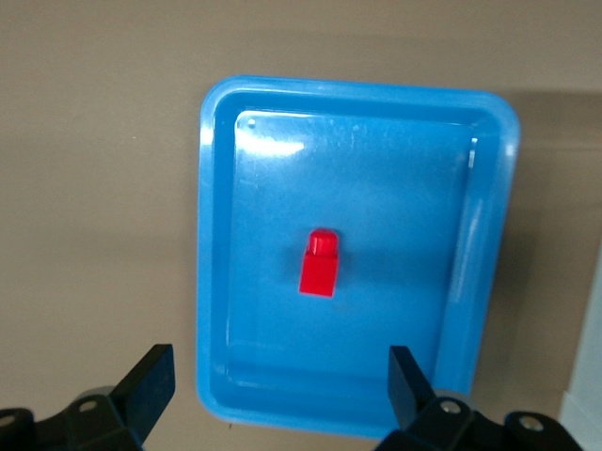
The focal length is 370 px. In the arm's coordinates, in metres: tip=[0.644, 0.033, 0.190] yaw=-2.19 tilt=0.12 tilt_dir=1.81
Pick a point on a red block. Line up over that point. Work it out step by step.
Red block: at (320, 264)
Where the gripper would land: (306, 267)
Offset right in the image ~ 0.012 m
Offset up in the image ~ 0.002 m
Image right, in the arm's axes = (cos(yaw), sin(yaw)) = (cos(-2.19), sin(-2.19)) = (-0.580, -0.814)
Image up, in the arm's axes = (-sin(yaw), cos(yaw)) = (0.814, -0.580)
Move = offset right * image right + offset up * image up = 0.012 * (-0.580, -0.814) + 0.002 * (0.814, -0.580) = (-0.005, -0.011) m
Target = tip + move = (0.644, 0.033) + (-0.005, -0.011) = (0.639, 0.022) m
Distance to move = sqrt((-0.005)**2 + (-0.011)**2) = 0.012 m
Lined up already (within 0.02 m)? 0.012 < 0.02, so yes
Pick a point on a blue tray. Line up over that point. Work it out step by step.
Blue tray: at (212, 235)
Where the gripper would land: (306, 267)
Offset right in the image ~ -0.085 m
Offset up in the image ~ 0.029 m
Image right, in the arm's axes = (cos(yaw), sin(yaw)) = (cos(-2.19), sin(-2.19)) = (-0.580, -0.814)
Image up, in the arm's axes = (-sin(yaw), cos(yaw)) = (0.814, -0.580)
Move = offset right * image right + offset up * image up = -0.085 * (-0.580, -0.814) + 0.029 * (0.814, -0.580) = (0.073, 0.052) m
Target = tip + move = (0.644, 0.033) + (0.073, 0.052) = (0.717, 0.085) m
Distance to move = sqrt(0.073**2 + 0.052**2) = 0.090 m
Lined up already (within 0.02 m)? 0.090 >= 0.02, so no
